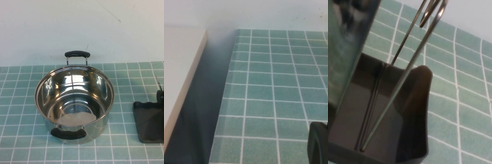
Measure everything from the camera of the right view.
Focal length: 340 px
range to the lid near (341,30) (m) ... 0.192
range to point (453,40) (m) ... 0.548
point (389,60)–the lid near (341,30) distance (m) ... 0.253
